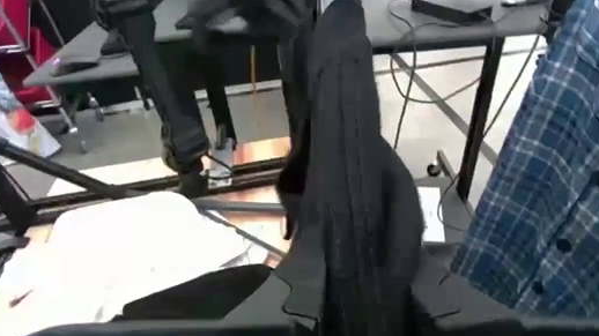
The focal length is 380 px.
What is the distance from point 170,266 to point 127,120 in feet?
7.418

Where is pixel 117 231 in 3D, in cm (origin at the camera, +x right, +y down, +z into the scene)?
(-34.6, 12.1, 71.7)

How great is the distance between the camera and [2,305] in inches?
25.49

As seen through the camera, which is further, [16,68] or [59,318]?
[16,68]

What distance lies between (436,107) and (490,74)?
1.268 m

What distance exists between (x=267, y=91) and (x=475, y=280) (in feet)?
7.901

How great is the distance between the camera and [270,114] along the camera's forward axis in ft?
8.526

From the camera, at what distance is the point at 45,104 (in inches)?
89.36

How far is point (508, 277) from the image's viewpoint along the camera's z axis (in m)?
0.643

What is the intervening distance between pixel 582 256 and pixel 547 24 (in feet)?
1.914

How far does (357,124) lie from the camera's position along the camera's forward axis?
8.7 centimetres

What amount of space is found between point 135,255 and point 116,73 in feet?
1.854

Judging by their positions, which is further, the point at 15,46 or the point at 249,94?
the point at 249,94

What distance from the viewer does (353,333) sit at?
0.072m

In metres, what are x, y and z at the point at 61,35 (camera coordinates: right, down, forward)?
(-1.434, -0.803, 2.310)

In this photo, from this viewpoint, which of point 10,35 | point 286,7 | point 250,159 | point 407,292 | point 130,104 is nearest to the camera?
point 407,292

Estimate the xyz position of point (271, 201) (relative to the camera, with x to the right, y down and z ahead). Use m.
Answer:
(-0.059, 0.071, 0.791)

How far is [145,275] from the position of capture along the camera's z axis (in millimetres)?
667

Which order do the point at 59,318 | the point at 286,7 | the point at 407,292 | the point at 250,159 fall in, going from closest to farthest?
the point at 407,292, the point at 286,7, the point at 59,318, the point at 250,159

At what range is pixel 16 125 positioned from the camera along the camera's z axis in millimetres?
2159

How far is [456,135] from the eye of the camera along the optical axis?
86.17 inches

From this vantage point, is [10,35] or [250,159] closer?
[250,159]

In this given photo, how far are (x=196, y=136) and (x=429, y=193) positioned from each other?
115.1 cm
